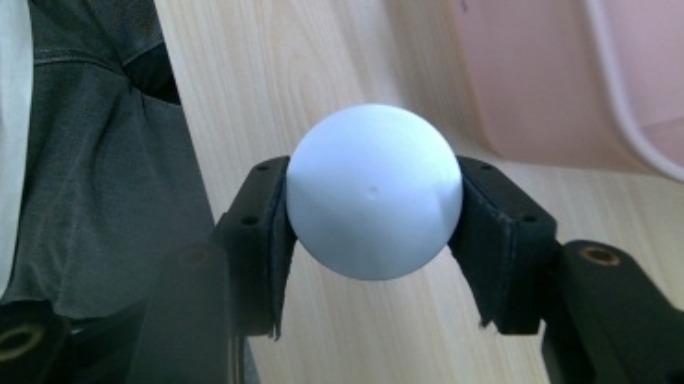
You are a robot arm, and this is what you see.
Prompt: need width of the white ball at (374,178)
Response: Approx. 3.9cm.

